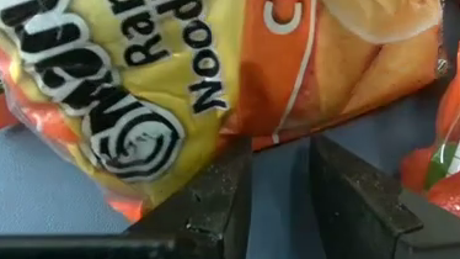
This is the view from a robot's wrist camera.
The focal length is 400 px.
end effector tip to the orange chicken packet at (215, 4) distance: 0.049 metres
